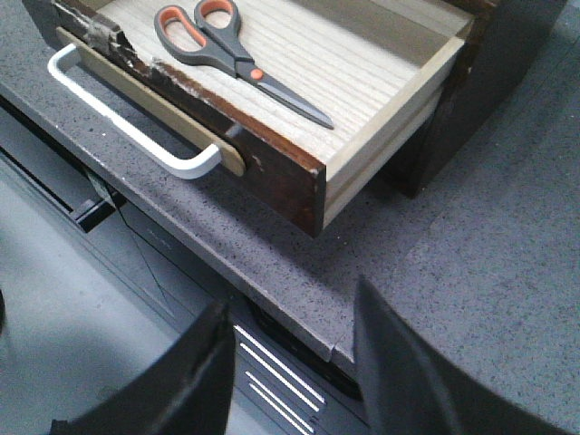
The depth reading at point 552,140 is 49.4cm.
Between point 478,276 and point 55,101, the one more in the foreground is point 478,276.
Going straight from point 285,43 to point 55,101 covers 28.8cm.
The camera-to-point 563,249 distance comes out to 41.8cm.
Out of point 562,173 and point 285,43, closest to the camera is point 285,43.
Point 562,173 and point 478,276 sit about 16.6cm from each other.
